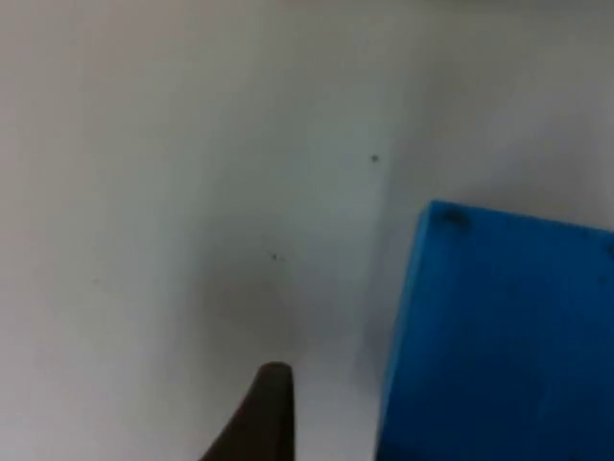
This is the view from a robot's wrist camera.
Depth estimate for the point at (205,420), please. About 15.6 cm.
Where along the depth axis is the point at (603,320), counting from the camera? Looks like 9.4 cm.
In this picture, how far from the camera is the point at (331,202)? It's 15.2 cm away.
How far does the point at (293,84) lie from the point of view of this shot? Approximately 15.4 cm.
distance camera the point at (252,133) The point at (252,133) sits about 15.6 cm away.
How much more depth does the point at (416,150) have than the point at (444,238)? Around 5.0 cm deeper.
